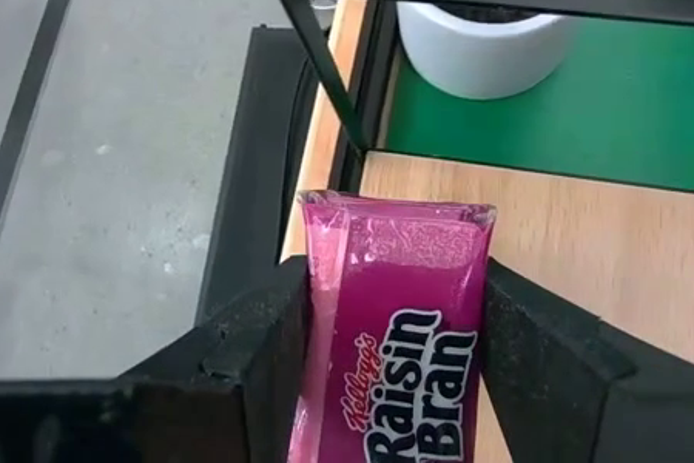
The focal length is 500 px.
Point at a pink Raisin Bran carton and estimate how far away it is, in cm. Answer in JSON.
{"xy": [395, 249], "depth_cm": 9.5}
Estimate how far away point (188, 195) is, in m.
1.210
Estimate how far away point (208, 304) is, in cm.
62.4
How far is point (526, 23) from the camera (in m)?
0.216
